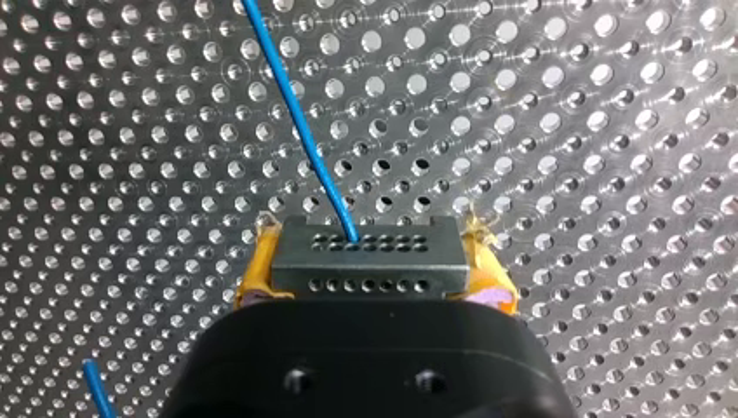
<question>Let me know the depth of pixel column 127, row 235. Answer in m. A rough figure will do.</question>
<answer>Approximately 0.32 m.</answer>
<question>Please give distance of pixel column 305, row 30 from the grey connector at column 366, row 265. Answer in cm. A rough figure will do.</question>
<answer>That's roughly 16 cm.</answer>
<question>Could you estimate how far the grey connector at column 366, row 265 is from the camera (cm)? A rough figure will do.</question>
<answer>Around 12 cm.</answer>
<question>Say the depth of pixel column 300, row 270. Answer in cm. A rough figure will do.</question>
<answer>Pixel column 300, row 270 sits about 13 cm away.</answer>
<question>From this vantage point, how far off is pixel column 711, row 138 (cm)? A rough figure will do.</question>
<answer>Maybe 23 cm.</answer>
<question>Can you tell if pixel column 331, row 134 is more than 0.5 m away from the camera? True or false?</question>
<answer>false</answer>
